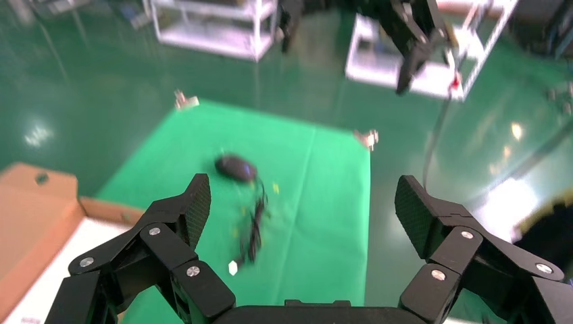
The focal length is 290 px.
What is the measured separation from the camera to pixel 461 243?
98 millimetres

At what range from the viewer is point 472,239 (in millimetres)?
100
